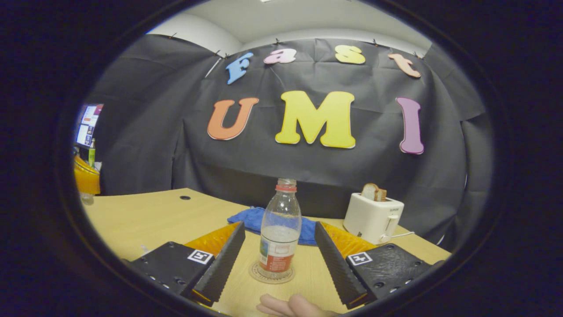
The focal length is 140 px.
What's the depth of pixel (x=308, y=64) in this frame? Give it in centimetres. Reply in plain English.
Pixel (x=308, y=64) is at a depth of 66.4 centimetres.

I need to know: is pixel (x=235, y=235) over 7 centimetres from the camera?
Yes.

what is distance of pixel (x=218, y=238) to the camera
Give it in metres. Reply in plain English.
Measured from the camera, pixel (x=218, y=238) is 0.098 metres away.

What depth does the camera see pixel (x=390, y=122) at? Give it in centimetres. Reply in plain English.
From the lens, pixel (x=390, y=122) is about 46.8 centimetres away.

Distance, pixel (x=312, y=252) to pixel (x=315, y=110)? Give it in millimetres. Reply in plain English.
Measured point to point, pixel (x=312, y=252) and pixel (x=315, y=110) are 632 millimetres apart.

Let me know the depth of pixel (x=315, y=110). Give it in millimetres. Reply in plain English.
Pixel (x=315, y=110) is at a depth of 610 millimetres.

